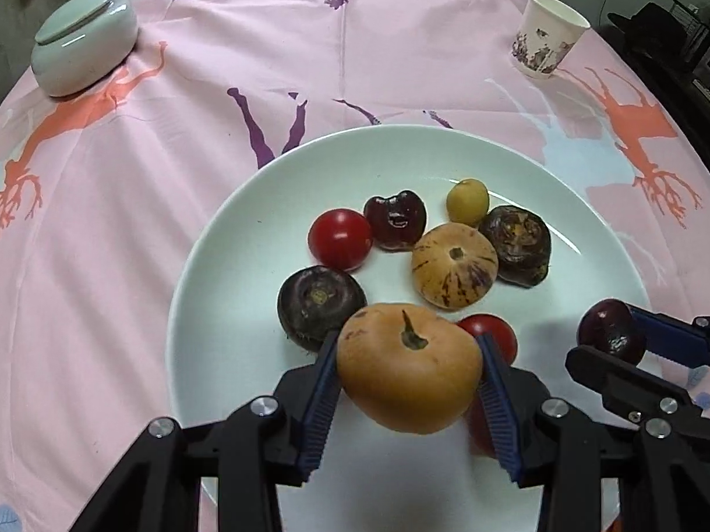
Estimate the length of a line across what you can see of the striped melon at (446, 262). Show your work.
Actual span ≈ 4.0 cm
Edges: (420, 239), (485, 295)
Span in pixels = sqrt((485 - 420)^2 + (295 - 239)^2) = 86 px
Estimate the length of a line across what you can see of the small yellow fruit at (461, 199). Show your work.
Actual span ≈ 2.5 cm
Edges: (447, 196), (488, 206)
Span in pixels = sqrt((488 - 447)^2 + (206 - 196)^2) = 42 px
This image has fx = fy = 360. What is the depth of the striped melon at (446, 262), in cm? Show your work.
Depth = focal length * actual span / span in pixels = 360 * 4.0 / 86 = 16.7 cm
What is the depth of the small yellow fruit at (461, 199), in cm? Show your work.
Depth = focal length * actual span / span in pixels = 360 * 2.5 / 42 = 21.4 cm
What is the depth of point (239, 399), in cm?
13.8
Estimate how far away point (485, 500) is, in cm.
13.9
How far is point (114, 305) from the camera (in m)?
0.150
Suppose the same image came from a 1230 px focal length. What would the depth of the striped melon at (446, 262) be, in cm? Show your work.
Depth = focal length * actual span / span in pixels = 1230 * 4.0 / 86 = 57.2 cm
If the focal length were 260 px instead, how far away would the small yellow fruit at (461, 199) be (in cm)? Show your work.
Depth = focal length * actual span / span in pixels = 260 * 2.5 / 42 = 15.5 cm
